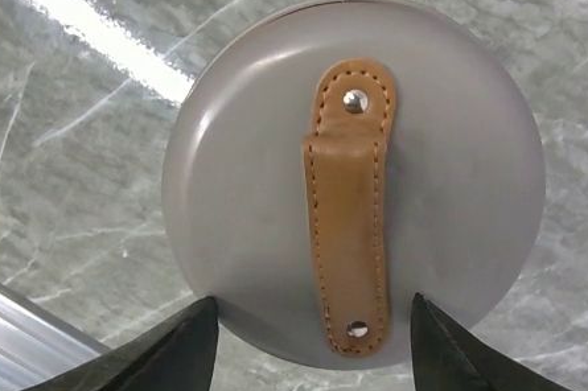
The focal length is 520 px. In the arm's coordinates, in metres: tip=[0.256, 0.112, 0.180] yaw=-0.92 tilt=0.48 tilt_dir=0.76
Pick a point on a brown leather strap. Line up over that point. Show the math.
Brown leather strap: pixel (344, 148)
Spot straight below the gripper: (311, 307)
Offset right in the image ≈ 0.010 m
Offset up in the image ≈ 0.048 m
Image right, in the arm's axes = (cos(yaw), sin(yaw)) = (cos(-0.92), sin(-0.92)) = (0.606, -0.796)
Image up, in the arm's axes = (-sin(yaw), cos(yaw)) = (0.796, 0.606)
Move = offset right · image right + offset up · image up = 0.010 · (0.606, -0.796) + 0.048 · (0.796, 0.606) = (0.044, 0.021) m
Goal = tip + move = (0.256, 0.112) + (0.044, 0.021) = (0.300, 0.133) m
Distance to move = √(0.044² + 0.021²) = 0.049 m
Lined up already (within 0.02 m)? 0.049 ≥ 0.02, so no
